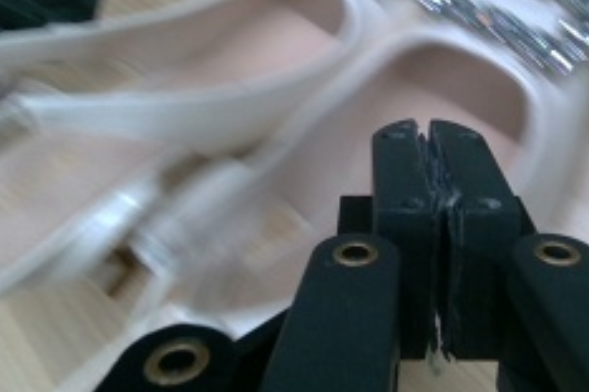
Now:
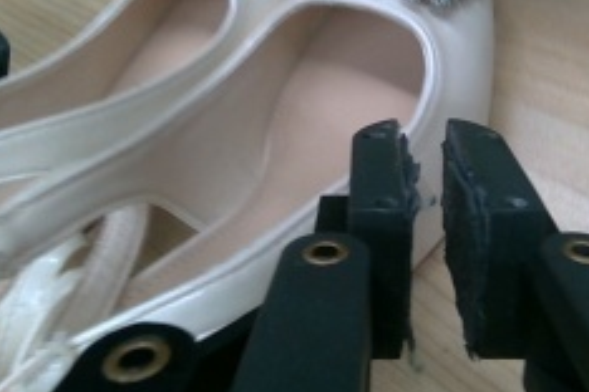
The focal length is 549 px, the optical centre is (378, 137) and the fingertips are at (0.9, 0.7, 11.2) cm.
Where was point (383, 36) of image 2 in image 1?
[492, 83]
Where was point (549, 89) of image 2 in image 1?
out of view
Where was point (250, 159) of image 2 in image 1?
[346, 169]
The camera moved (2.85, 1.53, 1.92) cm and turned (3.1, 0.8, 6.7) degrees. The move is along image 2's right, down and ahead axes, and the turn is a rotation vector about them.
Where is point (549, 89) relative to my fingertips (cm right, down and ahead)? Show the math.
Match in image 1: out of view, so can't triangulate
Depth by eye: about 17.0 cm
Right of the camera = (x - centre x) * depth / focal length = (549 - 378) * 17.0 / 549 = 5.3 cm
Down from the camera = (y - centre y) * depth / focal length = (89 - 137) * 17.0 / 549 = -1.5 cm
From the fingertips = (right, down, depth) - fingertips = (5.3, -1.5, 17.0) - (0.9, 0.7, 11.2) = (4.4, -2.2, 5.8) cm
If I closed now, would that point be between the fingertips? no
